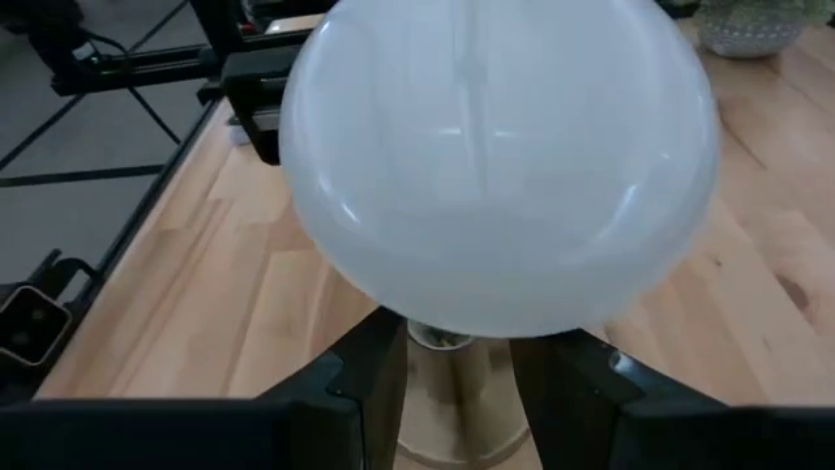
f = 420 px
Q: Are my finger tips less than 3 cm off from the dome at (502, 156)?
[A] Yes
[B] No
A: [B] No
